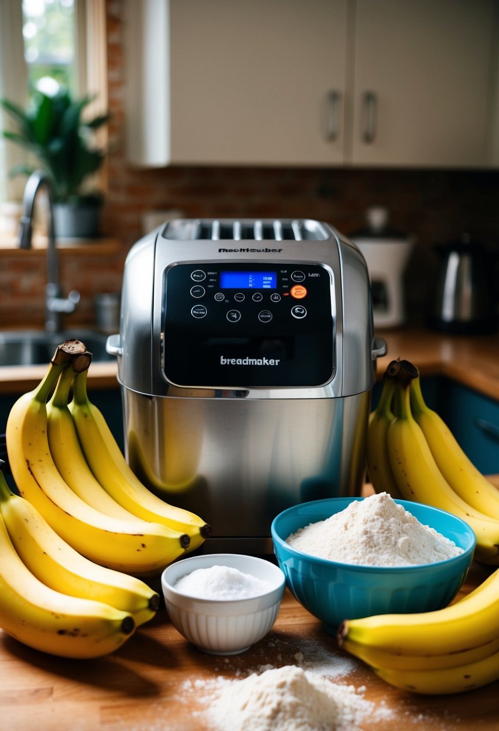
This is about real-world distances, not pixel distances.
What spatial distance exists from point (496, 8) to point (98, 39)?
1317mm

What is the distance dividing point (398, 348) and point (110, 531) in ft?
5.22

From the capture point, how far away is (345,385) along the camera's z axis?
35.6 inches

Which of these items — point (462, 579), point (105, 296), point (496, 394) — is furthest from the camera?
point (105, 296)

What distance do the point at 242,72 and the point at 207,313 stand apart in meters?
1.50

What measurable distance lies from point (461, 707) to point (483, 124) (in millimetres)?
2169

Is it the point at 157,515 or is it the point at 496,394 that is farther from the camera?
the point at 496,394

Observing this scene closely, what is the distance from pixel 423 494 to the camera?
0.96 m

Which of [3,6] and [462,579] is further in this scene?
[3,6]

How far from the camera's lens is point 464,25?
2.33 meters

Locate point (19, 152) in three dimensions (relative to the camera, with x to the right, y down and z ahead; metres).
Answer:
(-0.81, -0.75, 2.60)

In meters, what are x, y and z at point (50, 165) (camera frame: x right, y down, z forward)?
(-0.65, -0.66, 2.40)

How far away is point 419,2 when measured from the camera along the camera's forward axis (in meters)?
2.26

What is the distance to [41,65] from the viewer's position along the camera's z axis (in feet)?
8.36

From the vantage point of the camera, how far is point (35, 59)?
2.54m

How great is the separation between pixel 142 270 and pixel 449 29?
6.03 ft

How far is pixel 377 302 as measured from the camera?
2531 mm

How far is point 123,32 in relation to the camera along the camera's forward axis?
2.47m

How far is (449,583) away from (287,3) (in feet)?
6.31

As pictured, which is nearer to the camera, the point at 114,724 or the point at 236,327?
the point at 114,724

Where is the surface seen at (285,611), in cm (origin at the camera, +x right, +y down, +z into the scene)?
(4, 28, 83)

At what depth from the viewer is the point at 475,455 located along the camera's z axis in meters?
2.00

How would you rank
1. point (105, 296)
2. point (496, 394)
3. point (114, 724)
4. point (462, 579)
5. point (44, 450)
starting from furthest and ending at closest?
point (105, 296), point (496, 394), point (44, 450), point (462, 579), point (114, 724)
